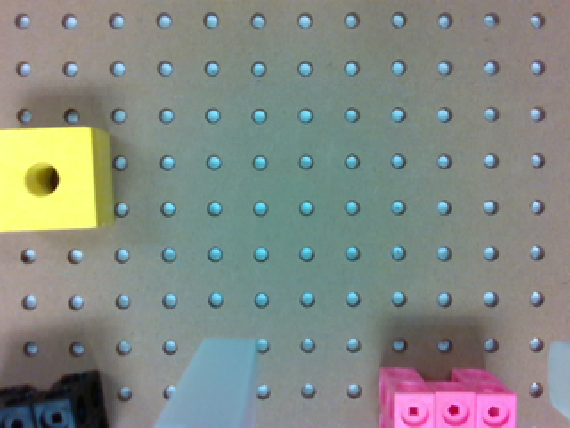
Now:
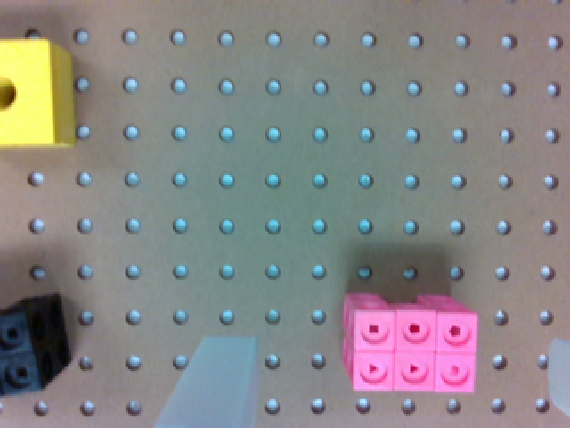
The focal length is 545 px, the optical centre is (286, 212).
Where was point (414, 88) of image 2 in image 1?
[444, 160]
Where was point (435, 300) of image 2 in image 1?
[471, 375]
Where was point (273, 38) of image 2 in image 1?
[305, 114]
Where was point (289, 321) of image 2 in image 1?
[325, 396]
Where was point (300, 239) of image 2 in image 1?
[334, 312]
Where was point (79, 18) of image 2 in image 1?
[116, 99]
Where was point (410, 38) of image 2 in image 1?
[439, 111]
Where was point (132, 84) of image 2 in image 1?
[169, 161]
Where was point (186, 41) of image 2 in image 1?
[220, 120]
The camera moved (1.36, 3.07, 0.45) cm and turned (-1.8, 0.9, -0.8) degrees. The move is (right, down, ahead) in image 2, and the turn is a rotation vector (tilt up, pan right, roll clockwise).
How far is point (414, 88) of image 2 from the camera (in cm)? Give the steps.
Same point in image 1: (444, 160)
Lens distortion: small
Corrected for the turn = (444, 160) rotated by (1.8, -0.9, 0.8) degrees = (436, 145)
Shift in y = 145 - 88 = 57 px
Pixels from centre = 145 - 212 = -67 px
Depth = (focal length × move down - pixels from centre × move ahead) / shift = (545 × 3.07 - (-67) × 0.45) / 57 = (1673.15 - (-30.15)) / 57 = 1703.3 / 57 = 29.9 cm
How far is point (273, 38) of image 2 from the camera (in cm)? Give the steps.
Same point in image 1: (305, 114)
Lens distortion: small
Corrected for the turn = (305, 114) rotated by (1.8, -0.9, 0.8) degrees = (298, 96)
Shift in y = 96 - 38 = 58 px
Pixels from centre = 96 - 212 = -116 px
Depth = (focal length × move down - pixels from centre × move ahead) / shift = (545 × 3.07 - (-116) × 0.45) / 58 = (1673.15 - (-52.2)) / 58 = 1725.35 / 58 = 29.7 cm
